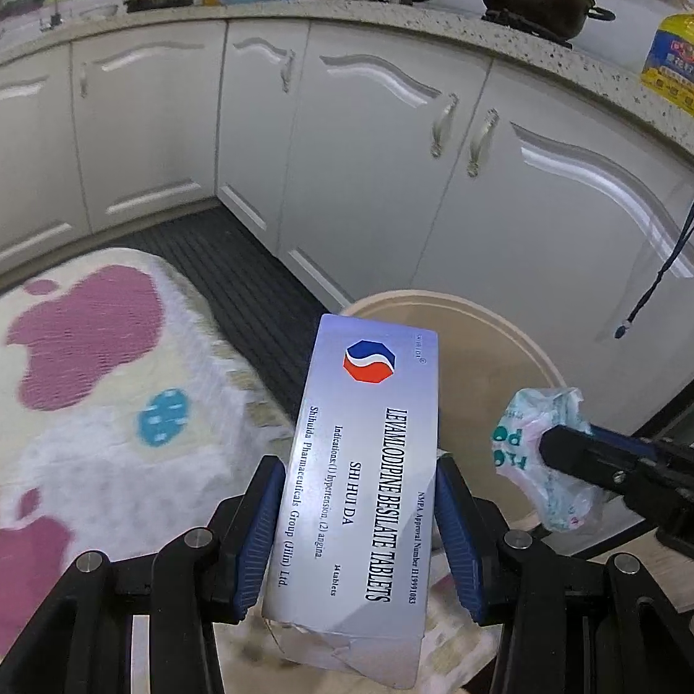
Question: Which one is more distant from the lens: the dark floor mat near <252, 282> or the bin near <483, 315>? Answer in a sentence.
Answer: When the dark floor mat near <252, 282> and the bin near <483, 315> are compared by camera distance, the farther is the dark floor mat.

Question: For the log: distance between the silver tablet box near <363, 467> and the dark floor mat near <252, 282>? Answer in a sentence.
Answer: The distance from the silver tablet box near <363, 467> to the dark floor mat near <252, 282> is 98.4cm.

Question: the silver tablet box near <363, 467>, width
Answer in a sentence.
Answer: The true width of the silver tablet box near <363, 467> is 4.5cm.

